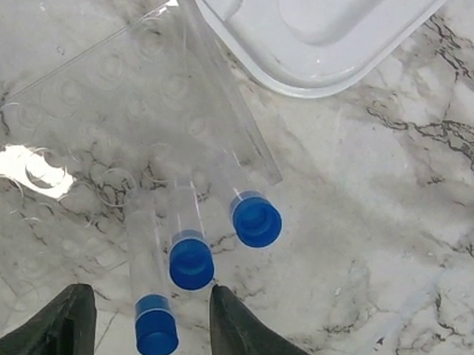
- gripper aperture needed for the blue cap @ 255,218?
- 1.4 cm
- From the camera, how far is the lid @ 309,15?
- 18.7 cm
